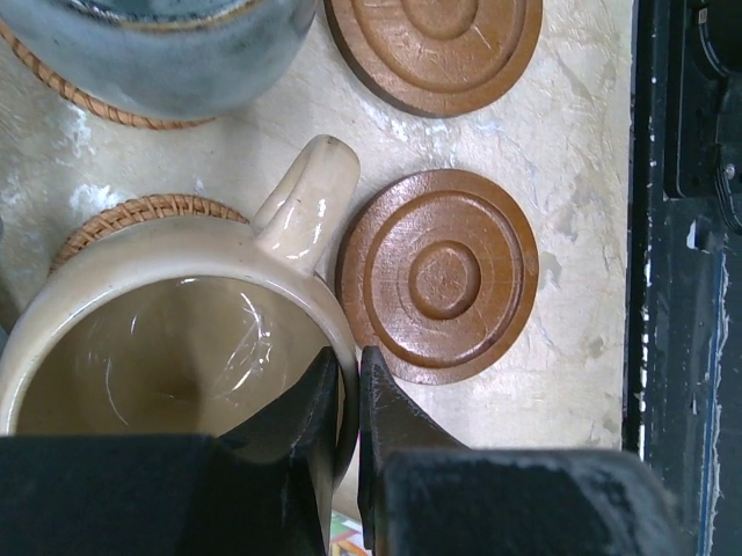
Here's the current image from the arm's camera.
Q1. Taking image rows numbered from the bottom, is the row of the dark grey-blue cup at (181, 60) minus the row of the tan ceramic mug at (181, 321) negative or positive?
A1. Positive

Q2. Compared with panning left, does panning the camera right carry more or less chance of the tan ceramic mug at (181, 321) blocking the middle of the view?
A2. Less

